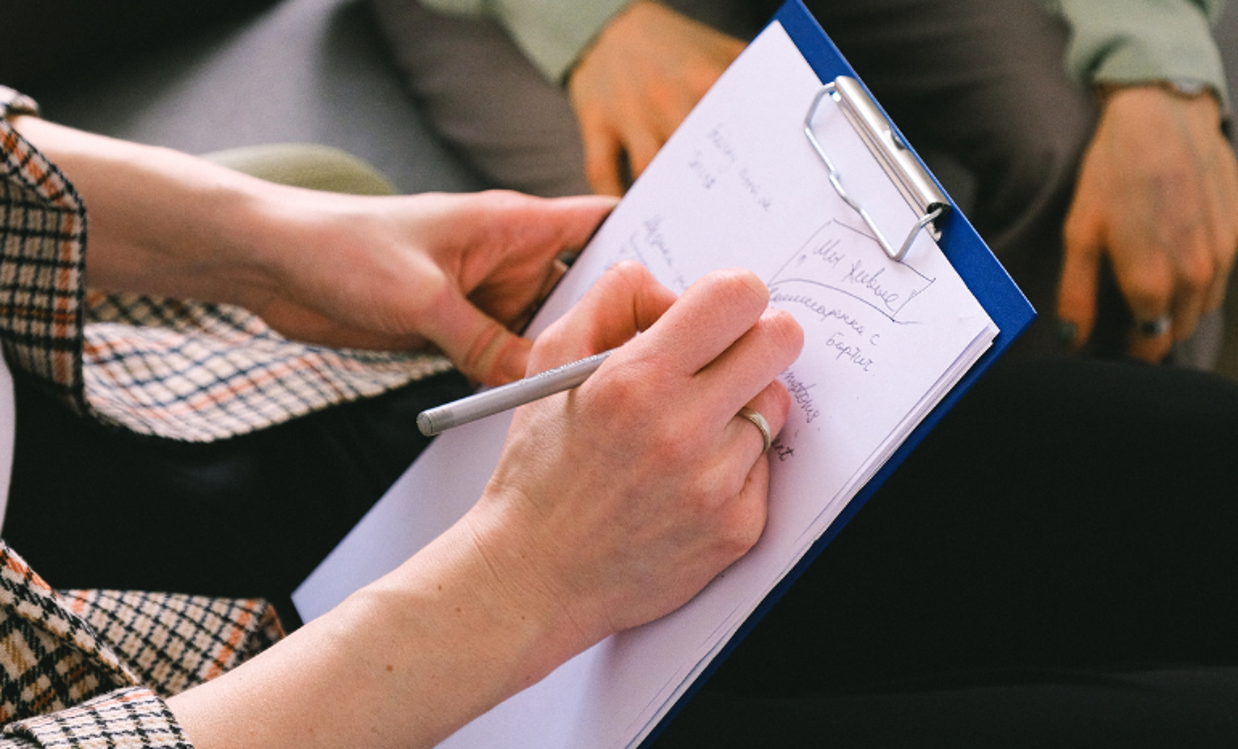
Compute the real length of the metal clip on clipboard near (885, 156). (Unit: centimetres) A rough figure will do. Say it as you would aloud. nine centimetres
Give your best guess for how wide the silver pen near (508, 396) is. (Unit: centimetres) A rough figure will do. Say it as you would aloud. one centimetre
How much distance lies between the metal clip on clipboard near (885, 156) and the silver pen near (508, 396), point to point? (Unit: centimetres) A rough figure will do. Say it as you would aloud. twenty-two centimetres
